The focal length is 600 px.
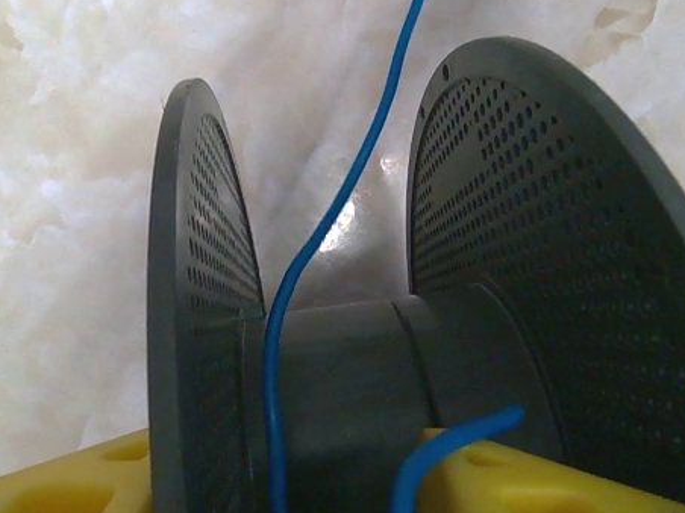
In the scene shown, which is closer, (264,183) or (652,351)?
(652,351)

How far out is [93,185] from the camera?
241mm

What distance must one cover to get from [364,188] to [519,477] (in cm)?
18.4

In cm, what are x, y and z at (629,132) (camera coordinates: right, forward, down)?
(4.3, 9.1, -1.9)

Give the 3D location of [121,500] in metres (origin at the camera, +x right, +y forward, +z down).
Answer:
(-0.025, 0.068, 0.028)

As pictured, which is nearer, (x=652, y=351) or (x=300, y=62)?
(x=652, y=351)

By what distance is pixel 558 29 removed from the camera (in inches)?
9.97

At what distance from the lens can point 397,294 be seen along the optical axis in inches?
10.08

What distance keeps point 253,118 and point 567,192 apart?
166mm

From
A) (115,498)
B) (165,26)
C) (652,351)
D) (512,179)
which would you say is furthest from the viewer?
(165,26)

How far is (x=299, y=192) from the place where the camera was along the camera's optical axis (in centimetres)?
24.9

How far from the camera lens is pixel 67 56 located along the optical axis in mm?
236

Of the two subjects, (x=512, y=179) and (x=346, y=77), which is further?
(x=346, y=77)

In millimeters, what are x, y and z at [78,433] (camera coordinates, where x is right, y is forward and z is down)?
(-113, 249, 76)

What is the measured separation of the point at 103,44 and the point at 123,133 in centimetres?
3.8

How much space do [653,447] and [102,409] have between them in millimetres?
219

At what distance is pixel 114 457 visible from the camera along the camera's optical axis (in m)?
0.078

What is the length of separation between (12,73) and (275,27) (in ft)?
0.361

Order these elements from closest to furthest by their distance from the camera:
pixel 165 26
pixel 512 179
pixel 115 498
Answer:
1. pixel 115 498
2. pixel 512 179
3. pixel 165 26

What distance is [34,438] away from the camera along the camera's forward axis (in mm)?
247

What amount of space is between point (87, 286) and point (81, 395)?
0.047 metres

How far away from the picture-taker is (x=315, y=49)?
0.804 feet

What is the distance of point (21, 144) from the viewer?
23.7 cm
